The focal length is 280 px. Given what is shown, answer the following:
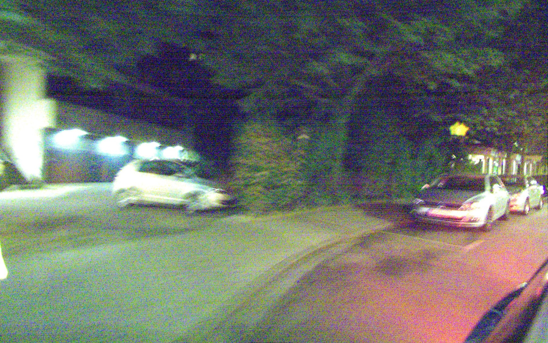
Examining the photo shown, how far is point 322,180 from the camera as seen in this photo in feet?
31.4

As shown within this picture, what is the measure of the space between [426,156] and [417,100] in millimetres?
3034

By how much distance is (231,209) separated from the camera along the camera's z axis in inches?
354

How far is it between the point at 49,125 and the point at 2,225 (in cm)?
750

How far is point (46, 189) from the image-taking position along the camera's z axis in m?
12.0

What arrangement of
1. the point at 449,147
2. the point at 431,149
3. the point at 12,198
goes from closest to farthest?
the point at 12,198 → the point at 431,149 → the point at 449,147

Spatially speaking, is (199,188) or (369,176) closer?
(199,188)

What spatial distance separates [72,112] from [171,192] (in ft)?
26.3

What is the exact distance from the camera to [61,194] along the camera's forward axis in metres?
11.1

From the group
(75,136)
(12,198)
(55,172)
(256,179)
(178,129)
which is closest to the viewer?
(256,179)

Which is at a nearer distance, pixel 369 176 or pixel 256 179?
pixel 256 179

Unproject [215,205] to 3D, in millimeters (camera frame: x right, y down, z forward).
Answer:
(-1579, 1055, 8241)

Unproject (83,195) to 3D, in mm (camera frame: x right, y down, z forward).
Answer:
(-7242, 1000, 10960)

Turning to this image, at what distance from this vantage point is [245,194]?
24.7ft

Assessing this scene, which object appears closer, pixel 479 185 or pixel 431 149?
pixel 479 185

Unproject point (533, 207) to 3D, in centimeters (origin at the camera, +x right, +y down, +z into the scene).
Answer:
(941, 135, 1014)

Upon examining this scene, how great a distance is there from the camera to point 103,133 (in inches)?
565

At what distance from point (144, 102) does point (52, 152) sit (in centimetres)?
769

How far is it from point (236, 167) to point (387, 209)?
5.38m

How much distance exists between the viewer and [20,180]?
482 inches

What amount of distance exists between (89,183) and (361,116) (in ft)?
44.9

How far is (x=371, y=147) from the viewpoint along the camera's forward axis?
10.8 m

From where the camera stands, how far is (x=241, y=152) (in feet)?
24.2
